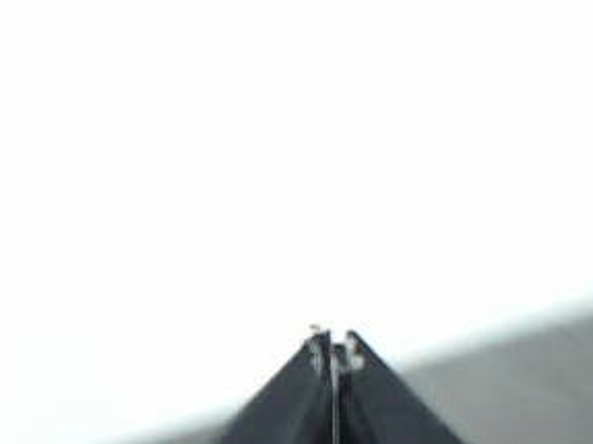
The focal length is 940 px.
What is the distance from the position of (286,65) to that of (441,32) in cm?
14.0

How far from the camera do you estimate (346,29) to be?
30.19 inches

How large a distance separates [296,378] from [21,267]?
66.7cm

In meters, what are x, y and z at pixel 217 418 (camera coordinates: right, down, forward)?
(-0.069, 0.174, 0.850)

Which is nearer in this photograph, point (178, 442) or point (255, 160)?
point (255, 160)

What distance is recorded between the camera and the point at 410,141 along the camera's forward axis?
81.6 cm

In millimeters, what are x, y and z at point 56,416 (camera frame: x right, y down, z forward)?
(-198, 161, 800)

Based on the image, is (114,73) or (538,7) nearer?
(114,73)

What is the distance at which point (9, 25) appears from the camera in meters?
0.692

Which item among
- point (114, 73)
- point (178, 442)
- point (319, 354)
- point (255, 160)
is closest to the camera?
point (319, 354)

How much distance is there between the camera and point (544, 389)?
84.3cm

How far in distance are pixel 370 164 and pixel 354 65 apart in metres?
0.090

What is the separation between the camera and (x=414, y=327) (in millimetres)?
891

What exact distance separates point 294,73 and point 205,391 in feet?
0.958

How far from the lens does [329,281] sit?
0.842 metres

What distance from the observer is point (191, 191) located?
0.769 m

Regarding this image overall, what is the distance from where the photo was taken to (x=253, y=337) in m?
0.836

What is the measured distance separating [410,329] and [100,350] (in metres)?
0.287

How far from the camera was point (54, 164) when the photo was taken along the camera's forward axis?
730mm

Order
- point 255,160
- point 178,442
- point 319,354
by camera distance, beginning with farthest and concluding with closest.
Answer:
point 178,442 → point 255,160 → point 319,354

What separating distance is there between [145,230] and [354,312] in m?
0.213

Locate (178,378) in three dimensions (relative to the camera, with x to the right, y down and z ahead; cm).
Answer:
(-10.1, 13.6, 82.5)

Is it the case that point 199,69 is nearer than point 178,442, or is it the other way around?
point 199,69
